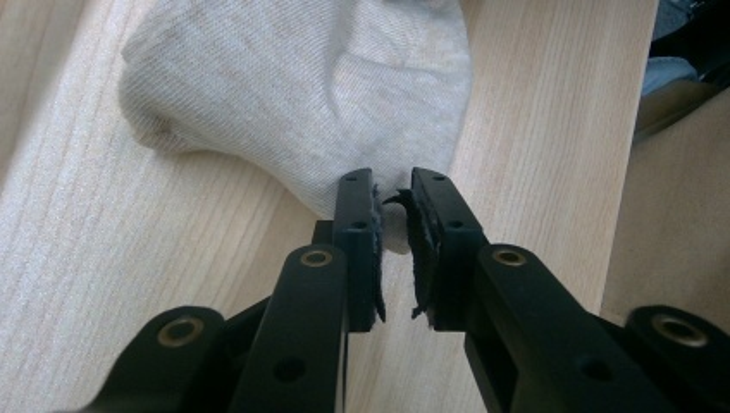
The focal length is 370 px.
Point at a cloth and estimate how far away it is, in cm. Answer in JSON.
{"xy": [315, 86], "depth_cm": 8.5}
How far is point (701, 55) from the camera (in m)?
0.30
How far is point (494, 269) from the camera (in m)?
0.07
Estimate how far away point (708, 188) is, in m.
0.17
